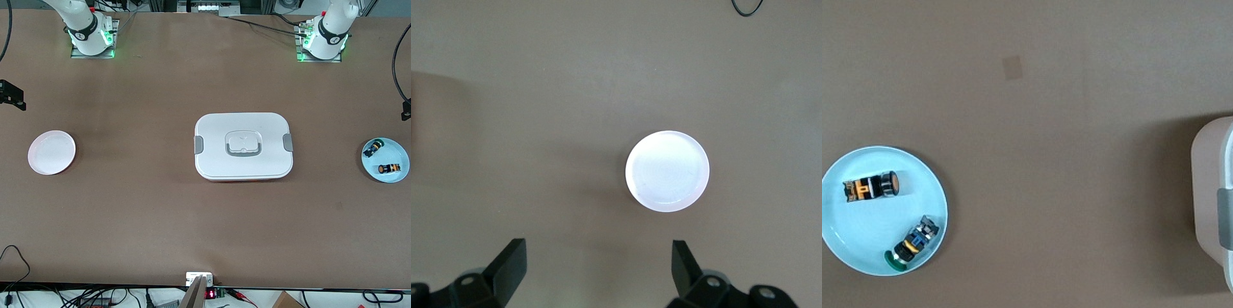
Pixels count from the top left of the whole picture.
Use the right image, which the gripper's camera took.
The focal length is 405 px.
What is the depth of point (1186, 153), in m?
0.55
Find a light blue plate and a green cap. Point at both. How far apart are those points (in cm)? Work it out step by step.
Light blue plate: pixel (841, 233), depth ≈ 58.1 cm
Green cap: pixel (911, 244), depth ≈ 54.6 cm
Gap across the image ≈ 10.9 cm
Depth gap = 58.1 - 54.6 = 3.5 cm
Total distance = sqrt(gap across the image^2 + depth gap^2) = sqrt(10.9^2 + 3.5^2) = 11.4 cm
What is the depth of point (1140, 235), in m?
0.57
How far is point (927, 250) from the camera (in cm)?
56.9
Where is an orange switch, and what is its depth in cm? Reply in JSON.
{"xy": [871, 186], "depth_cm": 53.3}
